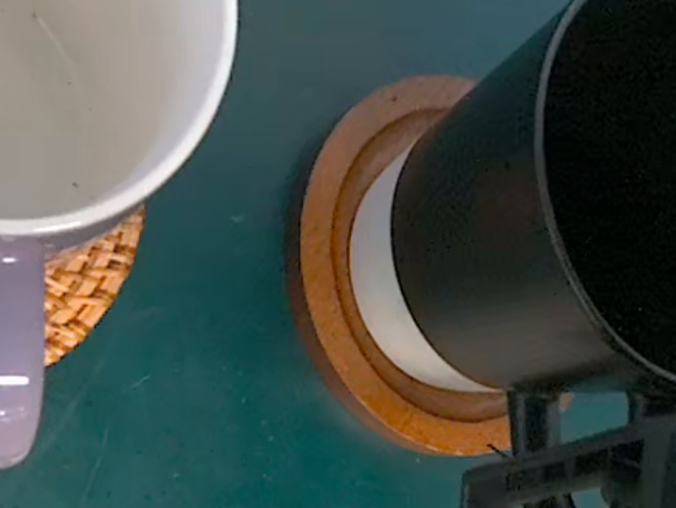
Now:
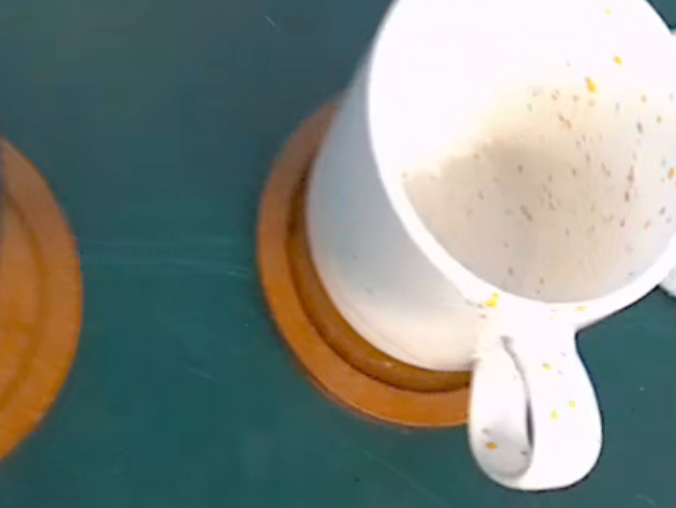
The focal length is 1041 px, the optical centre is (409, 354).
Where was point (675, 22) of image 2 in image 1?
out of view
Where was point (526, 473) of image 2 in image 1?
out of view
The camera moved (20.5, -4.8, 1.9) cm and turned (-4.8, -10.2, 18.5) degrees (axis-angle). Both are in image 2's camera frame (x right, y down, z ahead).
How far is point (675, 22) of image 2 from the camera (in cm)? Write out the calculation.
Same point in image 1: out of view, so can't triangulate
Estimated depth ≈ 39.2 cm
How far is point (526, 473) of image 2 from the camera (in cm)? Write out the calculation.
Same point in image 1: out of view, so can't triangulate
Estimated depth ≈ 25.5 cm
